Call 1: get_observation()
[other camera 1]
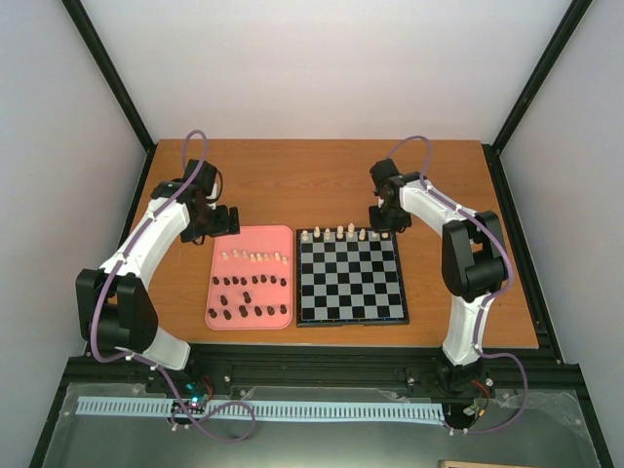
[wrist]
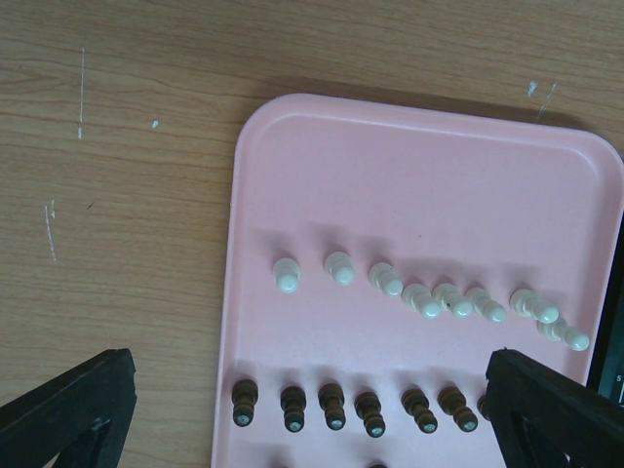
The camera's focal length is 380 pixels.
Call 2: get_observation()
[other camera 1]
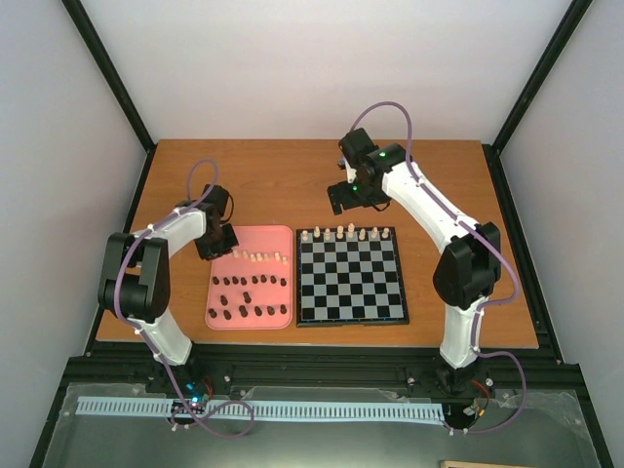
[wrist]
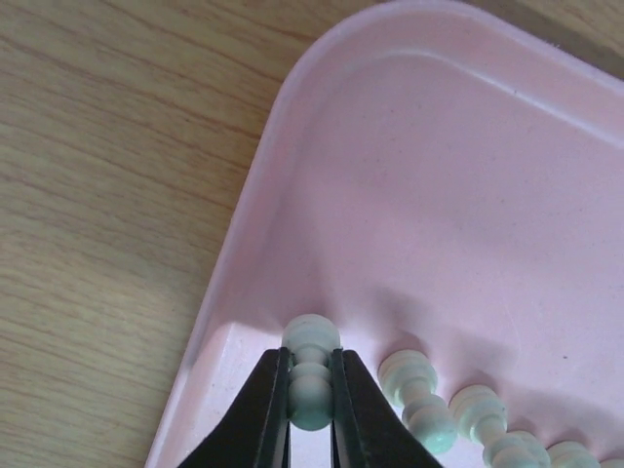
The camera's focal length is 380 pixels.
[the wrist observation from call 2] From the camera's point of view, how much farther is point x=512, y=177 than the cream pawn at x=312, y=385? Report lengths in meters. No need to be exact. Point x=512, y=177 sits 0.02 metres further back.
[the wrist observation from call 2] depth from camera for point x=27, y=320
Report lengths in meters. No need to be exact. Its depth is about 0.11 metres.
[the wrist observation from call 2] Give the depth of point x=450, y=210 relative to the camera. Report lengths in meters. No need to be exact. The camera is 0.10 metres from point x=450, y=210.
